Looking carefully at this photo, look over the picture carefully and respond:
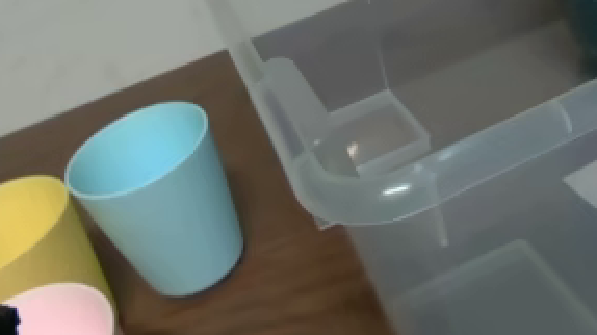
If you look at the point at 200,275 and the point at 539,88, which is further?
the point at 539,88

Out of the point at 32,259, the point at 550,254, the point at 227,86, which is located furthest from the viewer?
the point at 227,86

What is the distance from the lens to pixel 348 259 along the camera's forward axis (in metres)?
0.36

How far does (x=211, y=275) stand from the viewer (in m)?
0.37

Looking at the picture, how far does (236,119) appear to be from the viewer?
20.10 inches

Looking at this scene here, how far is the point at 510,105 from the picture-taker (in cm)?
41.0

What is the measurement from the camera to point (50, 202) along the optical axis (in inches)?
13.63

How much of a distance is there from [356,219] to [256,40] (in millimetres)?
270

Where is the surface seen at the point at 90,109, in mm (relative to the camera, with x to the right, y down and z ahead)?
(-184, -53, 607)

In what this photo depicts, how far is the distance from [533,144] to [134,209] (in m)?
0.20

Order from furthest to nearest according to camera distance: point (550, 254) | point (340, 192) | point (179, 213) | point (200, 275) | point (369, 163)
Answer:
point (369, 163) > point (200, 275) > point (179, 213) > point (550, 254) > point (340, 192)

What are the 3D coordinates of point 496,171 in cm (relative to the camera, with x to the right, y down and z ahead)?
(5.3, 0.1, 18.1)

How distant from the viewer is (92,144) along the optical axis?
36.6cm

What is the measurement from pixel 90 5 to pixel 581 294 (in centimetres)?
47.0

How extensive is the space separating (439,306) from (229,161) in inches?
10.55

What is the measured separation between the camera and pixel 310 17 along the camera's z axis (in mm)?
430

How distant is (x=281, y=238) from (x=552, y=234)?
0.20 meters

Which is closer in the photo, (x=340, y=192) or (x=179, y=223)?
(x=340, y=192)

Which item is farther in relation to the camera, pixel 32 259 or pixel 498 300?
pixel 32 259

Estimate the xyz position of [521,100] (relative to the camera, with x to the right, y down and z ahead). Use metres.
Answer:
(0.138, -0.041, 0.411)

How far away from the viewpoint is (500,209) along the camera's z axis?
0.20m

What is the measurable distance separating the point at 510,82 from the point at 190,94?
10.50 inches

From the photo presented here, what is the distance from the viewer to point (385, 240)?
198mm
